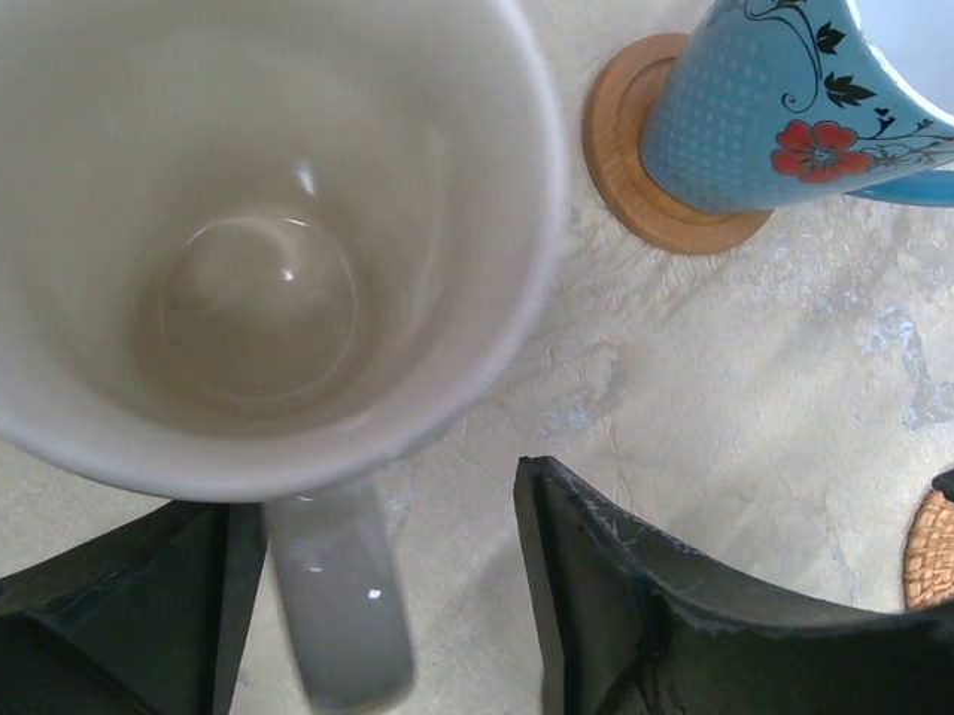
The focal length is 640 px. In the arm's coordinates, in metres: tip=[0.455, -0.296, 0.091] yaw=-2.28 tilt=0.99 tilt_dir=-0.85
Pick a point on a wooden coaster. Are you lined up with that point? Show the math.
Wooden coaster: pixel (638, 164)
Spot straight below the gripper: (360, 467)
Gap right in the image ≈ 0.104 m
Gap up in the image ≈ 0.115 m
Image right, in the arm's axes = (cos(yaw), sin(yaw)) = (cos(-2.28), sin(-2.28)) = (-0.651, -0.759)
Image up, in the arm's axes = (-sin(yaw), cos(yaw)) = (0.759, -0.651)
Move = gap right × image right + gap up × image up = 0.104 × (-0.651, -0.759) + 0.115 × (0.759, -0.651) = (0.020, -0.154) m
New position = tip + move = (0.455, -0.296) + (0.020, -0.154) = (0.475, -0.450) m
Length of the move = √(0.020² + (-0.154)²) = 0.155 m
Lined up (within 0.02 m)? 0.155 ≥ 0.02, so no
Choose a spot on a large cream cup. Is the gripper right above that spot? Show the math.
Large cream cup: pixel (191, 224)
Spot straight below the gripper: (360, 467)
Gap right in the image ≈ -0.055 m
Gap up in the image ≈ 0.072 m
Image right, in the arm's axes = (cos(yaw), sin(yaw)) = (cos(-2.28), sin(-2.28)) = (-0.651, -0.759)
Image up, in the arm's axes = (-sin(yaw), cos(yaw)) = (0.759, -0.651)
Move = gap right × image right + gap up × image up = -0.055 × (-0.651, -0.759) + 0.072 × (0.759, -0.651) = (0.090, -0.005) m
New position = tip + move = (0.455, -0.296) + (0.090, -0.005) = (0.545, -0.301) m
Length of the move = √(0.090² + (-0.005)²) = 0.090 m
Lined up (within 0.02 m)? 0.090 ≥ 0.02, so no
